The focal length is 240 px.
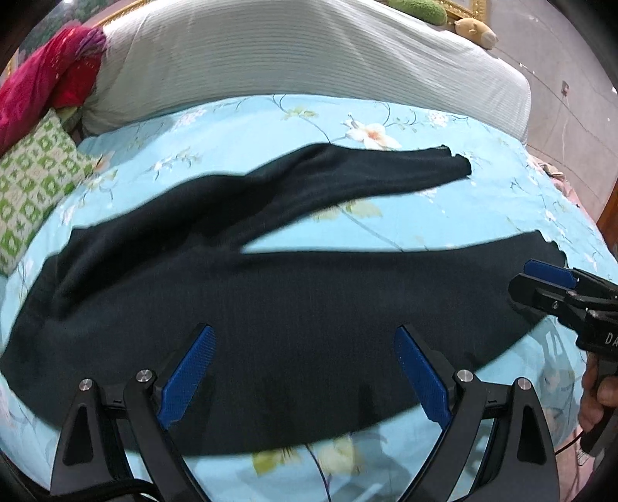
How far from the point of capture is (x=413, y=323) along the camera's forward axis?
0.166m

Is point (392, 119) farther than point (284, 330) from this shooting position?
Yes

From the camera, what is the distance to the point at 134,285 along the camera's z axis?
0.178m

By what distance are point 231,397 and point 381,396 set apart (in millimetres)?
98

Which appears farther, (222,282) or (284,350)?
(222,282)

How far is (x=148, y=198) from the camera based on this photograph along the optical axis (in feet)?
0.892

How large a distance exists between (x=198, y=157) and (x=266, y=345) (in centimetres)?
31.2

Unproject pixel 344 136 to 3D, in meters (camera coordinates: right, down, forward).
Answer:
(0.067, -0.207, 0.359)

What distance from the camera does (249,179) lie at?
23.0cm

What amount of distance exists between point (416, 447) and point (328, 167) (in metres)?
0.319

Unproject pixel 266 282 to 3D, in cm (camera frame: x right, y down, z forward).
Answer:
(-3.0, 1.8, 18.6)

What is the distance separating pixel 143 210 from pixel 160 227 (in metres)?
0.026

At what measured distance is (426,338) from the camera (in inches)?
6.23

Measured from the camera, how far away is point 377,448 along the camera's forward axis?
0.111 metres

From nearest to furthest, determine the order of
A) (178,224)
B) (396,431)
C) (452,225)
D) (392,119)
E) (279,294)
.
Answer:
(396,431) < (279,294) < (178,224) < (452,225) < (392,119)

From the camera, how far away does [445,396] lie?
6.0cm

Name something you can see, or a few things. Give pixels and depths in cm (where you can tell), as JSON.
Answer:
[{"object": "green checked pillow", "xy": [30, 189]}, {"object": "black pants", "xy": [293, 309], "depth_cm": 17.3}, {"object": "bed", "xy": [270, 128], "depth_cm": 36.5}]

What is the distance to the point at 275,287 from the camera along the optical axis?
183 millimetres
